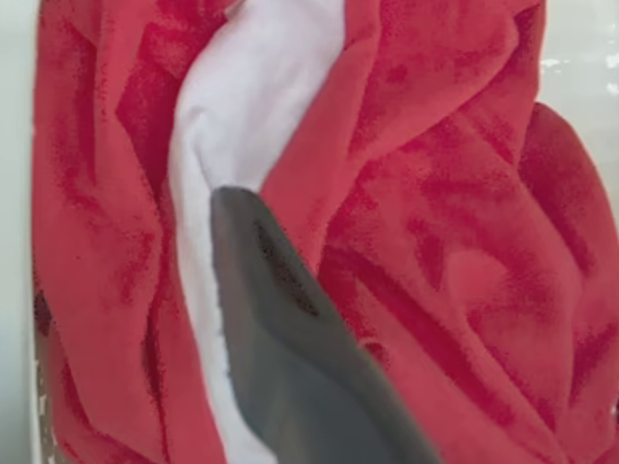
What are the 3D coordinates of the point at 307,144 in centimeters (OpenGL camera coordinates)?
(-0.1, 1.8, -16.8)

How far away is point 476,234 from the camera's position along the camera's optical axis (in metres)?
0.190

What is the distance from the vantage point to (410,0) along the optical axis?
0.629 feet

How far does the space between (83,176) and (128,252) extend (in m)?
0.018

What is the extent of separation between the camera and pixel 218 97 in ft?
0.513

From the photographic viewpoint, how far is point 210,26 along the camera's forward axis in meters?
0.162

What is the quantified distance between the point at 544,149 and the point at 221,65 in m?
0.098

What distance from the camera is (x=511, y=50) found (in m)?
0.195

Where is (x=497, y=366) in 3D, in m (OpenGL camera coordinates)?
(0.038, -0.028, -0.186)

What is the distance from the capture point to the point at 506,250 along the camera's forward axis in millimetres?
191

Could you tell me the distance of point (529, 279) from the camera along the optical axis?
196mm

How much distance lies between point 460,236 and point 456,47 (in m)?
0.042

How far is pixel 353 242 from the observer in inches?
7.05

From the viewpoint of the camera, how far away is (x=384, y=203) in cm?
18.4

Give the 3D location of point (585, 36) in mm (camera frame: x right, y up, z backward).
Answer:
(89, 65, -293)

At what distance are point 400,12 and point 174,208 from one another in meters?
0.073
